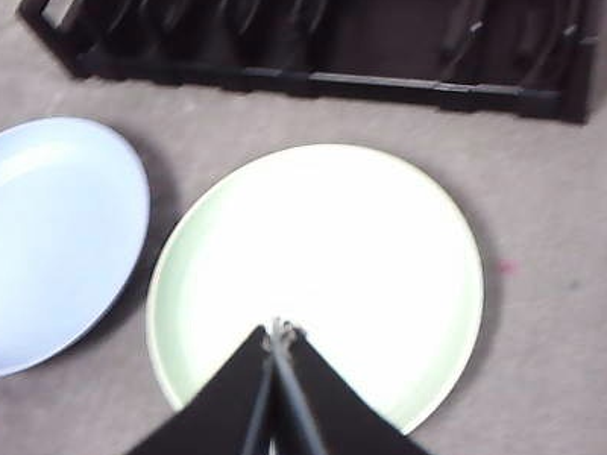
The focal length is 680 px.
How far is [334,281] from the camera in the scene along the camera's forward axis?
429 millimetres

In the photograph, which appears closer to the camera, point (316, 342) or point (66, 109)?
point (316, 342)

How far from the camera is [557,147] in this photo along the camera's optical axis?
1.412 ft

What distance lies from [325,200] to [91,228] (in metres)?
0.173

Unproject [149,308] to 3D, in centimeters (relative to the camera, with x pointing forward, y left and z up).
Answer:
(43.6, 9.9, -5.2)

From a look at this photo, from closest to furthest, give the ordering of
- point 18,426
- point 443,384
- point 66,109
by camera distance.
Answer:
point 443,384
point 18,426
point 66,109

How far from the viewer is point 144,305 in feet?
1.501

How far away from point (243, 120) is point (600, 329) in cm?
27.5

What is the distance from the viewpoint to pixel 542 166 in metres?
0.428

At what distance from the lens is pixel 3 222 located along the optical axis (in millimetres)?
513

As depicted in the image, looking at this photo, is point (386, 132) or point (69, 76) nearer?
point (386, 132)

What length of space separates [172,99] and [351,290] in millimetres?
221

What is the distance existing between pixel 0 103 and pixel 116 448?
324mm

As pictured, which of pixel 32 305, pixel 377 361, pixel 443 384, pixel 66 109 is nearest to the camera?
pixel 443 384

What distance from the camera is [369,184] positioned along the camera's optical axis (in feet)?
1.470

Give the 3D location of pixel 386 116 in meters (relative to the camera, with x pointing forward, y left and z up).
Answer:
(0.474, -0.057, 0.078)

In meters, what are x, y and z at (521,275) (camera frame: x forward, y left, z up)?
(0.402, -0.126, -0.028)

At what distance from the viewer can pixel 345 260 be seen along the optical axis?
1.420ft

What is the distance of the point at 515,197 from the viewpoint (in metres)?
0.424

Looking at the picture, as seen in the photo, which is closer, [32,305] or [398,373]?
[398,373]

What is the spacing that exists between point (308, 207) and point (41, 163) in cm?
22.2

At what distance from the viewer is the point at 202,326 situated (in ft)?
1.439

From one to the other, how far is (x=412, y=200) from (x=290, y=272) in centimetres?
9.0
